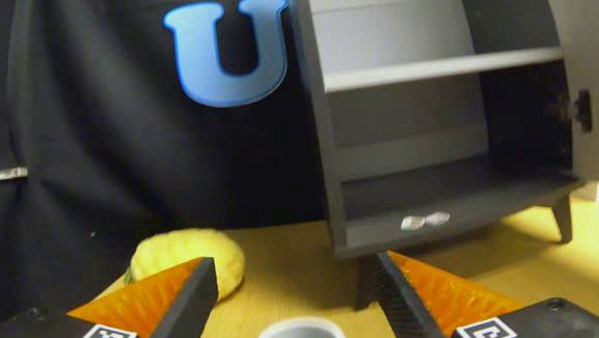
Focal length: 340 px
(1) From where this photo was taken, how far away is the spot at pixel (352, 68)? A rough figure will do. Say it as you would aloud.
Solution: Sixty centimetres.
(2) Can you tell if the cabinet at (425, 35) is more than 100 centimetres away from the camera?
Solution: Nope.
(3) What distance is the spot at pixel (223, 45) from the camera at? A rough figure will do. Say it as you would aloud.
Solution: Seventy-five centimetres.
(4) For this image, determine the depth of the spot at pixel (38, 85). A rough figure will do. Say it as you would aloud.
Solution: Seventy-one centimetres.
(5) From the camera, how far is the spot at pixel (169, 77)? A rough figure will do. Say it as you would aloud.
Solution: Seventy-six centimetres.
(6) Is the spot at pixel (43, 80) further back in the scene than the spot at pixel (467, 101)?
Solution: Yep.
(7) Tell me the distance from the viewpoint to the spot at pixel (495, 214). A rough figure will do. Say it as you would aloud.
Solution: Thirty-seven centimetres.
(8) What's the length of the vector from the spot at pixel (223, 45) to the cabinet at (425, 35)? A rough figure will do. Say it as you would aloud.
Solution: Forty-eight centimetres.
